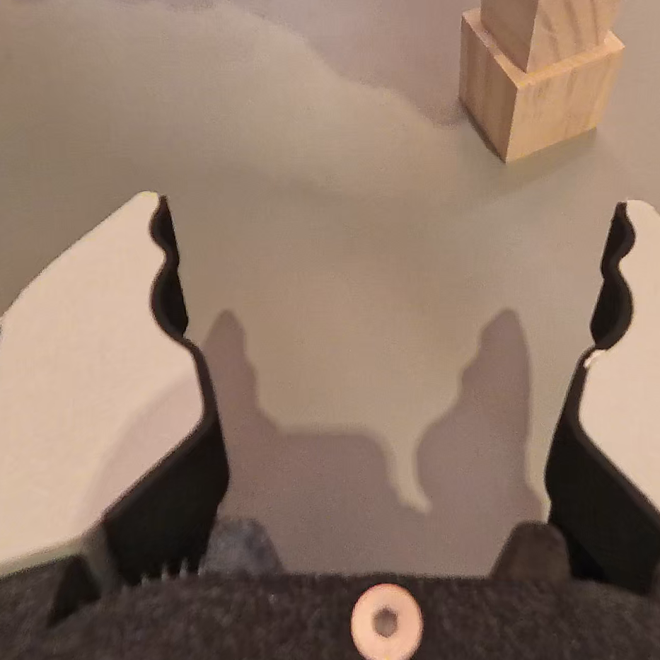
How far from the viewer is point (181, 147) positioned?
0.291 metres

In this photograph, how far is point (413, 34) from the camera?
29.3cm

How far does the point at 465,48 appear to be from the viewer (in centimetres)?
24.0

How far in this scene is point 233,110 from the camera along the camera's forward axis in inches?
11.59

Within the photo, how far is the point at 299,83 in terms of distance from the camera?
11.58 inches

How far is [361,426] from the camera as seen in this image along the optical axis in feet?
0.746

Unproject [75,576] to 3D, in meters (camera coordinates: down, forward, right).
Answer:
(0.024, 0.066, -0.025)

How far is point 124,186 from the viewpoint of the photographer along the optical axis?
0.288 metres

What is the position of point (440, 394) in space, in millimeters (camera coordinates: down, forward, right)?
(22, 226, 44)

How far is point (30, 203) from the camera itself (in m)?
0.294

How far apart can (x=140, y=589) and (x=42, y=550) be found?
15 mm

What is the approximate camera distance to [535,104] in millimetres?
221

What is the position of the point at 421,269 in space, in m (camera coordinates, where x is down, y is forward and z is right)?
(-0.029, 0.245, 0.041)
